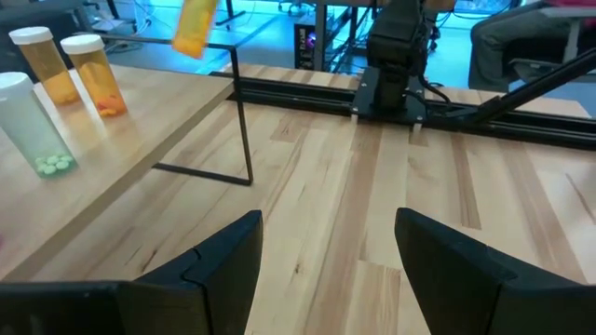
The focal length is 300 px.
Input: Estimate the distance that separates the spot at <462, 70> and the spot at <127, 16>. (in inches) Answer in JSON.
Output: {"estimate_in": 150.2}
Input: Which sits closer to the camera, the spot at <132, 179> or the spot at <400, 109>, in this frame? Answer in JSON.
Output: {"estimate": "spot at <132, 179>"}
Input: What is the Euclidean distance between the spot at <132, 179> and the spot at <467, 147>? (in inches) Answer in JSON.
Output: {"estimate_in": 18.2}
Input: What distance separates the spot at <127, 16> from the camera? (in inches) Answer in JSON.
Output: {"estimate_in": 143.3}
